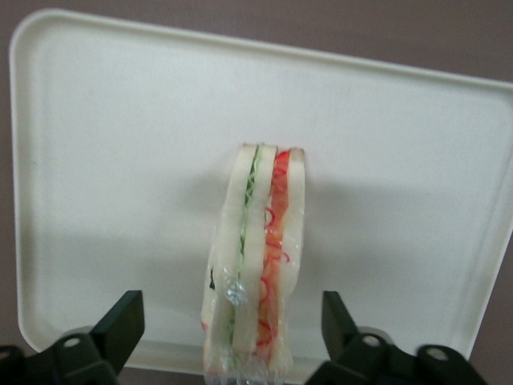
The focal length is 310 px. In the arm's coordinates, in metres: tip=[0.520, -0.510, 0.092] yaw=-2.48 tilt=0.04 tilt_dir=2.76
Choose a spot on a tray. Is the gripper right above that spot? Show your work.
Tray: at (134, 115)
Where the gripper would land: (235, 296)
Offset right in the image ≈ -0.075 m
Offset up in the image ≈ 0.098 m
Image right, in the arm's axes = (cos(yaw), sin(yaw)) = (cos(-2.48), sin(-2.48)) = (-0.789, -0.614)
Image up, in the arm's axes = (-sin(yaw), cos(yaw)) = (0.614, -0.789)
Move = offset right × image right + offset up × image up = -0.075 × (-0.789, -0.614) + 0.098 × (0.614, -0.789) = (0.119, -0.031) m
New position = tip + move = (0.520, -0.510) + (0.119, -0.031) = (0.639, -0.541) m
Length of the move = √(0.119² + (-0.031)²) = 0.123 m
Lined up (within 0.02 m)? 0.123 ≥ 0.02, so no
